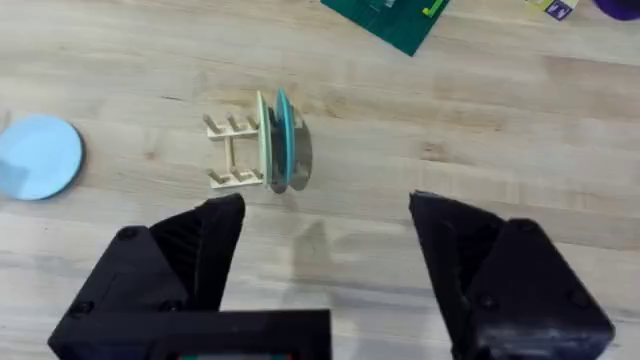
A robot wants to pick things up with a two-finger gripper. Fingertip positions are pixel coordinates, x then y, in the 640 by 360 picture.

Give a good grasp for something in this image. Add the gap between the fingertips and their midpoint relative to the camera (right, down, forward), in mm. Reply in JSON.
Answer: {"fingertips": [[253, 137], [303, 134]], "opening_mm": 56, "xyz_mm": [-51, -44, 414]}

